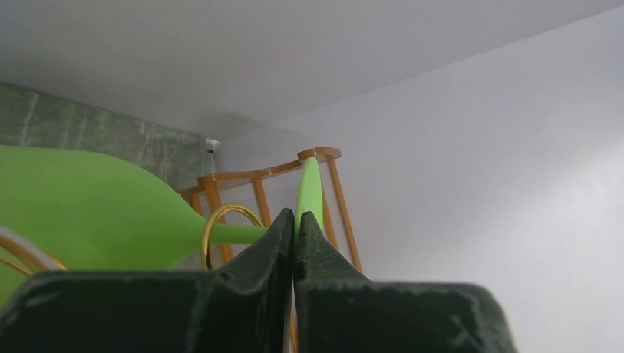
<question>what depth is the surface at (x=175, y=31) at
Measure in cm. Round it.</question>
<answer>36 cm.</answer>
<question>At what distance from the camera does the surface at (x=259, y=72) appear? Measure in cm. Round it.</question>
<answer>50 cm.</answer>
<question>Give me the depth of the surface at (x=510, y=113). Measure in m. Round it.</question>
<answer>0.56 m.</answer>
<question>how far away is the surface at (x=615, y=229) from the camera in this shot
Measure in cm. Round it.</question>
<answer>50 cm.</answer>
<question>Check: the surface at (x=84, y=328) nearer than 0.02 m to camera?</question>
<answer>Nope.</answer>
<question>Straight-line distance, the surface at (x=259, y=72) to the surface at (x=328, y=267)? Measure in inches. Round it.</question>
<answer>18 in.</answer>
